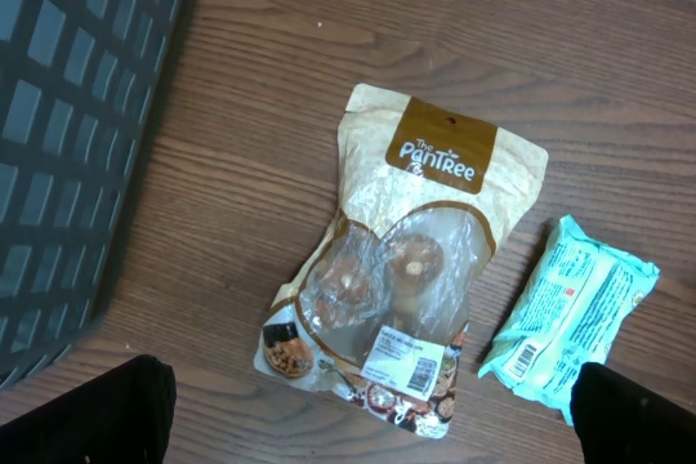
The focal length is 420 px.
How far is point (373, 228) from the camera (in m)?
0.284
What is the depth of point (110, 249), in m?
0.285
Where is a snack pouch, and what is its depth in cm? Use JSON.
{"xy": [592, 281], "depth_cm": 28.3}
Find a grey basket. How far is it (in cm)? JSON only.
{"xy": [62, 58], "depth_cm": 19.0}
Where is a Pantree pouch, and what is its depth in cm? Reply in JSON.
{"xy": [440, 174], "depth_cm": 28.4}
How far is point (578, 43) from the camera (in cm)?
32.2
